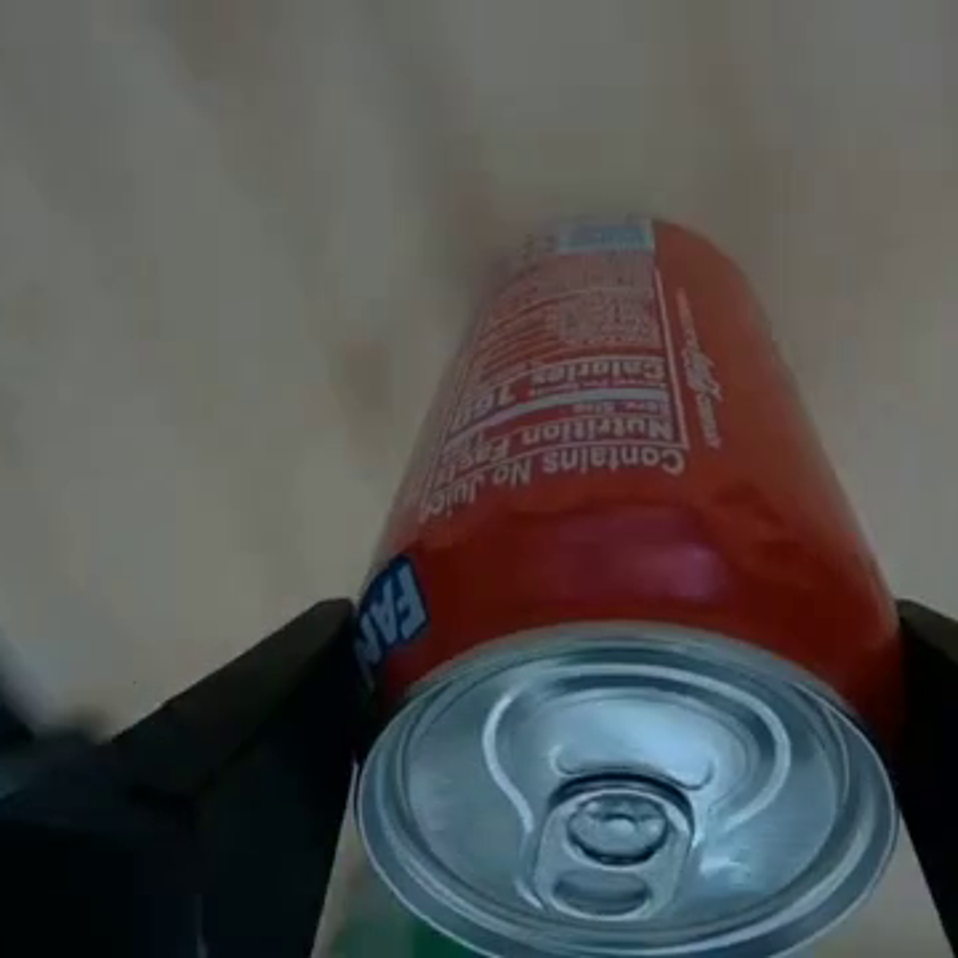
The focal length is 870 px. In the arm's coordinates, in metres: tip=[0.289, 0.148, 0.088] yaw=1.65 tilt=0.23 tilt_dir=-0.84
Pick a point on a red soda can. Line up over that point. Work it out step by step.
Red soda can: at (629, 597)
Spot straight below the gripper: (610, 633)
Offset right in the picture ≈ 0.004 m
Offset up in the picture ≈ 0.026 m
Picture right, in the arm's axes = (cos(yaw), sin(yaw)) = (cos(1.65), sin(1.65)) = (-0.079, 0.997)
Picture up, in the arm's axes = (-sin(yaw), cos(yaw)) = (-0.997, -0.079)
Move = offset right × picture right + offset up × picture up = 0.004 × (-0.079, 0.997) + 0.026 × (-0.997, -0.079) = (-0.026, 0.002) m
Target = tip + move = (0.289, 0.148) + (-0.026, 0.002) = (0.263, 0.150) m
Length of the move = √((-0.026)² + 0.002²) = 0.026 m
Lined up before the move (within 0.02 m)? 0.026 ≥ 0.02, so no
